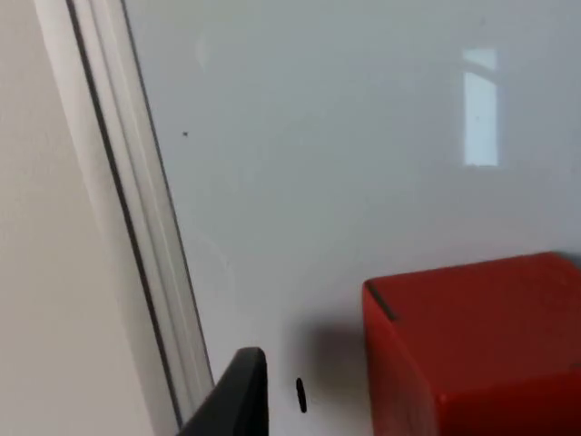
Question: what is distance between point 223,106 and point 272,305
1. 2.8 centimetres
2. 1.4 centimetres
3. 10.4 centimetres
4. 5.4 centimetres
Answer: 4

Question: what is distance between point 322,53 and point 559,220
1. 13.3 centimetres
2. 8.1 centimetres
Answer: 2

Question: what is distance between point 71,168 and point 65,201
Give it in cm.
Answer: 0.8 centimetres

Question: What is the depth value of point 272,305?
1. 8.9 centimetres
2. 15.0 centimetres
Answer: 2

